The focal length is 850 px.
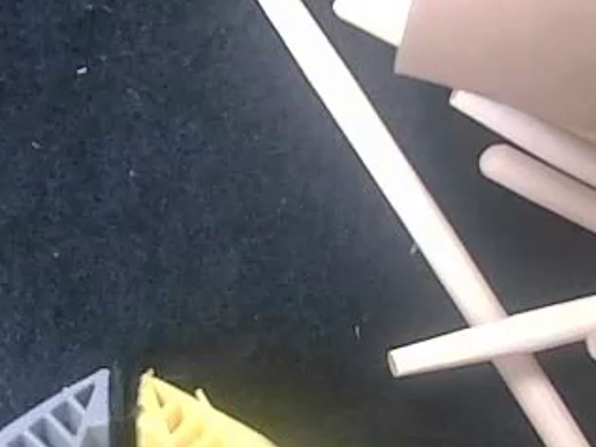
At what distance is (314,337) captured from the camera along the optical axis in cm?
13.6

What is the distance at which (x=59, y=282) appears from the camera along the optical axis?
0.435 feet

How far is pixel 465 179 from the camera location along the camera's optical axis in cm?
14.1

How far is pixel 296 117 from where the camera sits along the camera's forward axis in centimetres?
13.9

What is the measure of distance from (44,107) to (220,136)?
0.094ft

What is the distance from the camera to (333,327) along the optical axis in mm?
137

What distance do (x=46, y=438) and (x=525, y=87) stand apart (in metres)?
0.076

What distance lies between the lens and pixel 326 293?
5.39 inches

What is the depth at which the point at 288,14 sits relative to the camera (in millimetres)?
140

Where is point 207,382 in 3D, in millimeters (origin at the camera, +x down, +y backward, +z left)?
(25, -134, 14)

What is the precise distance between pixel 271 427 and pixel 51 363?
0.120ft

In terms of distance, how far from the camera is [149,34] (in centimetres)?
13.7

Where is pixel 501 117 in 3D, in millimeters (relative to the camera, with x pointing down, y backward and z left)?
(-17, -141, -32)

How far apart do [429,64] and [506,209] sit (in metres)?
0.041

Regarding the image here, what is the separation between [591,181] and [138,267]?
0.073 meters

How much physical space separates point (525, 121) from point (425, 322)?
0.116 feet

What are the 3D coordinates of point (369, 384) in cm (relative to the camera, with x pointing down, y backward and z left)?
(2.6, -13.6, -1.1)

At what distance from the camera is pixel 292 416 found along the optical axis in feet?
0.443
